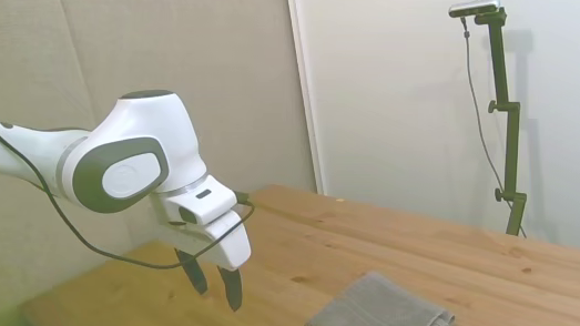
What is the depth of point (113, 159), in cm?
50.5
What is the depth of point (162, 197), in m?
0.596
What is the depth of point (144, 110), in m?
0.553
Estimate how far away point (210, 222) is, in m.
0.581
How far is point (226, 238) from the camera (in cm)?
58.9
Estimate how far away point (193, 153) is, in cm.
60.4
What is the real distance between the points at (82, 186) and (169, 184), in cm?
11.2
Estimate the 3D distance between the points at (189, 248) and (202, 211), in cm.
12.0
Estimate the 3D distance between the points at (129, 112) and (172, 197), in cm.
12.8
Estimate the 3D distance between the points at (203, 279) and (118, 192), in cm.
28.0
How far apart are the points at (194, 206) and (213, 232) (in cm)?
4.2
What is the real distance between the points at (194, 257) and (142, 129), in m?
0.264
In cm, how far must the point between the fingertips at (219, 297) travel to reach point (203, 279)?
4.4
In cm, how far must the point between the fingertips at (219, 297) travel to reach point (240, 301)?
5.0
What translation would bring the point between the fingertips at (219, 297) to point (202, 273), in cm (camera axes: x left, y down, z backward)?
3.3, -3.4, -1.9
